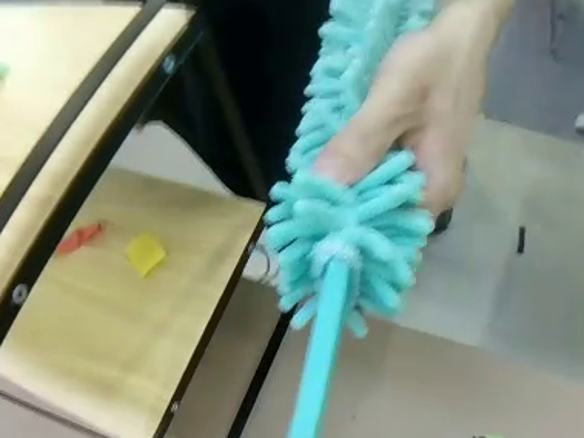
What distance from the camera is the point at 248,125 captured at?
0.65 metres

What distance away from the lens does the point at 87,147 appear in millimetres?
248

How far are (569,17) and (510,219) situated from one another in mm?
912

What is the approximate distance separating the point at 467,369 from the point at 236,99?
37.6cm

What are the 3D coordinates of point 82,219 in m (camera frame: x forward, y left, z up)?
(0.469, 0.183, 0.002)

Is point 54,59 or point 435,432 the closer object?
point 54,59

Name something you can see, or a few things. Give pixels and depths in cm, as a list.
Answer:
- duster (355, 210): 22.0 cm

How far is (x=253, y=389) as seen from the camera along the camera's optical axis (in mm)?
519

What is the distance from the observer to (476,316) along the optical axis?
1271 mm

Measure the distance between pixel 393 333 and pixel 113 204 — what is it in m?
0.28

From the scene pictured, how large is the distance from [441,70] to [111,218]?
1.016 ft

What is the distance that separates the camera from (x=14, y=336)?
0.42 m

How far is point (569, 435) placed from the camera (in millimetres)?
422

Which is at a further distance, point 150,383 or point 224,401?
point 224,401

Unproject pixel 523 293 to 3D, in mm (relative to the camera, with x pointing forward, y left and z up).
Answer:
(1273, -560, -169)

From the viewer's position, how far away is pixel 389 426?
46.9 centimetres

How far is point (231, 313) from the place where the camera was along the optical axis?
57.0cm

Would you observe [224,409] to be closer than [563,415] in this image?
No
